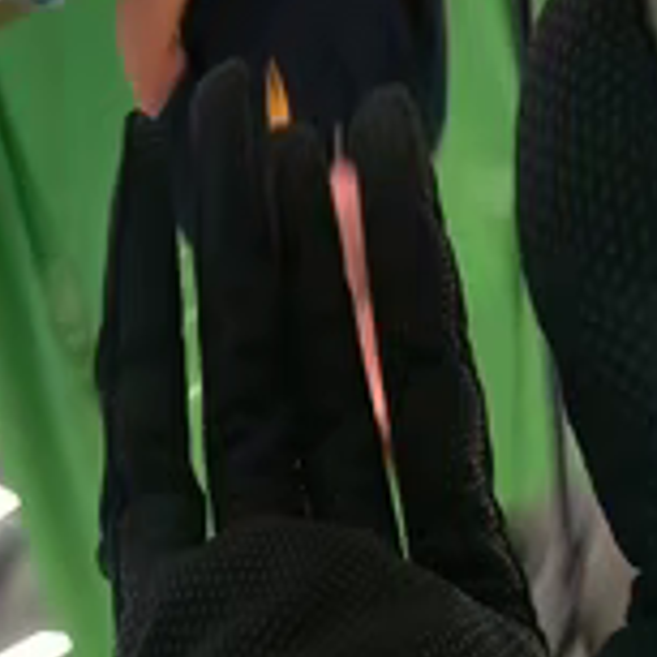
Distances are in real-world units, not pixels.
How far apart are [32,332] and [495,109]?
1273 millimetres

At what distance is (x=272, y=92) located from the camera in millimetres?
693

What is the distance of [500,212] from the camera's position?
143.2 cm

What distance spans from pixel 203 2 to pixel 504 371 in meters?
1.154

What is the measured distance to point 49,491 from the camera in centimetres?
121.8

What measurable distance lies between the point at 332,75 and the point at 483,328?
91.4 cm

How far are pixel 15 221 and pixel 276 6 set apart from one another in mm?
822

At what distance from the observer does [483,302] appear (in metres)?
1.464

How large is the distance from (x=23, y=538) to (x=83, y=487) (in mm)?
160

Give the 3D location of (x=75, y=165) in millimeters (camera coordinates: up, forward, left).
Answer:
(223, 1149, 617)

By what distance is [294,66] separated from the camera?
0.701 m

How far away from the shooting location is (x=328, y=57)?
0.710 m

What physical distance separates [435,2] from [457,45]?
1.986 ft

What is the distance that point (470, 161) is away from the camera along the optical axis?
54.61 inches

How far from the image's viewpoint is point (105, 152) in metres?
1.160

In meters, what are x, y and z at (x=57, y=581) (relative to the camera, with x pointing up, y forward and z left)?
(-0.377, 1.250, 0.715)

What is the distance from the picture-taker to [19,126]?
3.635ft

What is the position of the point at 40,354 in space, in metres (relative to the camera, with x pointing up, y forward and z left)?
(-0.036, 1.180, 0.720)

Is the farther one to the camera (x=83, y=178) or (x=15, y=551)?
(x=15, y=551)
